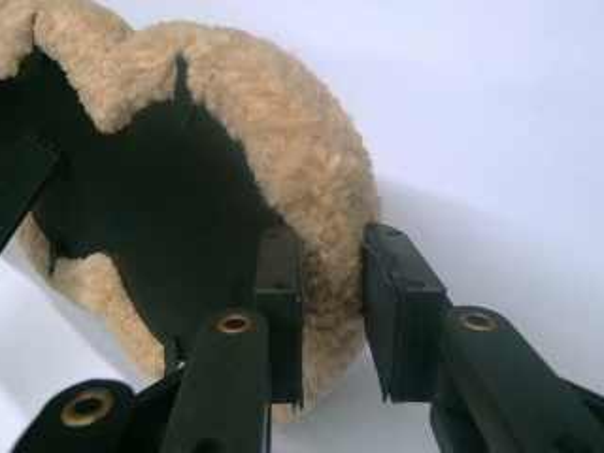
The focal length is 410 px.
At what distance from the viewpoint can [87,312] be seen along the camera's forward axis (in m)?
0.209

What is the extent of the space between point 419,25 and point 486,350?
0.908 ft

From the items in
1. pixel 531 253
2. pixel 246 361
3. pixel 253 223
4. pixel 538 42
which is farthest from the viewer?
pixel 538 42

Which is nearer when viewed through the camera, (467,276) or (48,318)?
(467,276)

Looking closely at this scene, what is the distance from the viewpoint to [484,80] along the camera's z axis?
242 millimetres

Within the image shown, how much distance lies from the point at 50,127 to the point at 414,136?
0.180 m

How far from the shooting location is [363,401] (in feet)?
0.523

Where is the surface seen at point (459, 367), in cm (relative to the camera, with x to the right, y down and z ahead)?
(2.4, 2.1, 6.3)

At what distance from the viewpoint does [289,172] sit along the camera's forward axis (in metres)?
0.093

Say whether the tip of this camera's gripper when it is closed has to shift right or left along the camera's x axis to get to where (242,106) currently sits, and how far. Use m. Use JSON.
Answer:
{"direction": "left", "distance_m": 0.020}

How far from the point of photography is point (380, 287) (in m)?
0.083

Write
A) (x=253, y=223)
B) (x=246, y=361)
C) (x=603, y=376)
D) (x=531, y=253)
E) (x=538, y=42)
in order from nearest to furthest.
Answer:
(x=246, y=361) → (x=253, y=223) → (x=603, y=376) → (x=531, y=253) → (x=538, y=42)

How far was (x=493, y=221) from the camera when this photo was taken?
0.625 feet

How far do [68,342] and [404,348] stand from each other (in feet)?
0.620

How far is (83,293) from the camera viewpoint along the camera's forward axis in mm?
183

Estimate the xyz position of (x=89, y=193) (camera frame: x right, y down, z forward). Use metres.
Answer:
(-0.091, -0.014, 0.173)

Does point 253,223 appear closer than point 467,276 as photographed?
Yes

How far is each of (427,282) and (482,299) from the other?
0.112 meters

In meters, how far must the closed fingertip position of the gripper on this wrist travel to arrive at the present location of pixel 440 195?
0.112

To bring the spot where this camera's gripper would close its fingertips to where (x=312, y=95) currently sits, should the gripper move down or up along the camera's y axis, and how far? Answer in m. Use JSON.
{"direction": "up", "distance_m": 0.037}

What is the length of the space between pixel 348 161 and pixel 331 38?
235mm

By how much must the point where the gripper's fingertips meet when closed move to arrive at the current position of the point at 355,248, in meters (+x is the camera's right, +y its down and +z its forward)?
(0.006, -0.001, -0.016)

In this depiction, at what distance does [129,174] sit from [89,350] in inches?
3.89

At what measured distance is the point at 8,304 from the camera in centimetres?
22.3

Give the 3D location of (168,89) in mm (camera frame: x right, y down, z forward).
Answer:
(-38, -39, 115)

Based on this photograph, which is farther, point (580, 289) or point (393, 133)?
point (393, 133)

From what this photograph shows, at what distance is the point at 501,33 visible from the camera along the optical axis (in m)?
0.262
